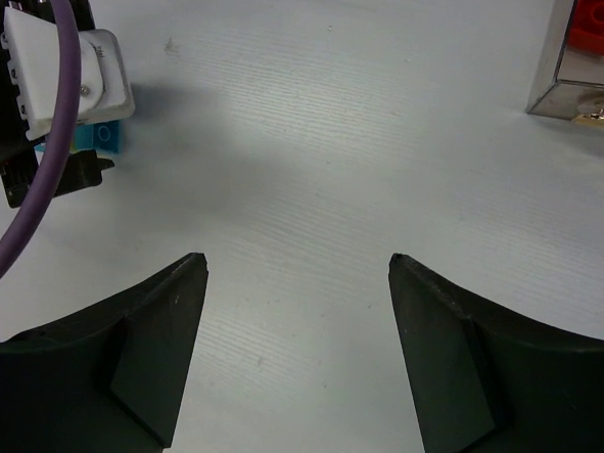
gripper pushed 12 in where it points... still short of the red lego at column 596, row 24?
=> No.
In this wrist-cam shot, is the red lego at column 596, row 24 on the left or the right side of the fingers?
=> right
